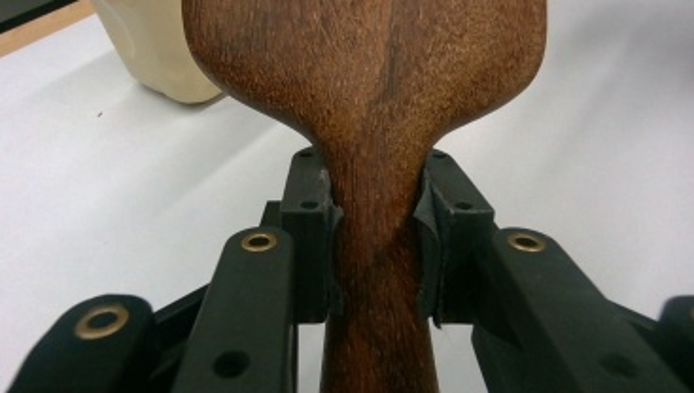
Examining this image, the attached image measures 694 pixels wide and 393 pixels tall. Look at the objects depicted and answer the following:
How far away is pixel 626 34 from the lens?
0.303 meters

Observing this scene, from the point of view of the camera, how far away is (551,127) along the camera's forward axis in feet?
0.806

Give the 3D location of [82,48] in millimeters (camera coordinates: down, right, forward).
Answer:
(-125, -223, 339)

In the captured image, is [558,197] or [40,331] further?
[558,197]

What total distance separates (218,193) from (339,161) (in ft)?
0.502

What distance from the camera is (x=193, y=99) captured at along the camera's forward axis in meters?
0.262

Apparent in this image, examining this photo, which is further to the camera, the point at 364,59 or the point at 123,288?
the point at 123,288

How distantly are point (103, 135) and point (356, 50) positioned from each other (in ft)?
0.788

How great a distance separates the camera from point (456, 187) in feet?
0.280

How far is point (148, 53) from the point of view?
24.5 cm

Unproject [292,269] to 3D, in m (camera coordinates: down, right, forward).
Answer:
(0.012, -0.009, 0.069)

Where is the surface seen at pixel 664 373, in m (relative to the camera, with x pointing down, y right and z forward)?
(0.021, 0.037, 0.048)

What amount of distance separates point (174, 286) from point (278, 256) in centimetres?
14.2

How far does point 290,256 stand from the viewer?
0.072 metres

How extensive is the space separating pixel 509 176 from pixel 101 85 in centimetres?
29.1

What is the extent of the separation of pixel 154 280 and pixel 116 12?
0.516 feet

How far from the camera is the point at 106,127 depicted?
10.61 inches

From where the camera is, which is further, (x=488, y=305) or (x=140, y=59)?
(x=140, y=59)

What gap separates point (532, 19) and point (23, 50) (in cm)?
41.5

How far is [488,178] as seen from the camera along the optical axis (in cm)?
22.3

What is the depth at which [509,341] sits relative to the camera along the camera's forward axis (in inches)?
2.58

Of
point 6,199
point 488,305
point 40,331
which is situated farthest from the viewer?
point 6,199

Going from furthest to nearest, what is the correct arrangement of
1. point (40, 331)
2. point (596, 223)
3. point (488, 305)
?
1. point (596, 223)
2. point (40, 331)
3. point (488, 305)
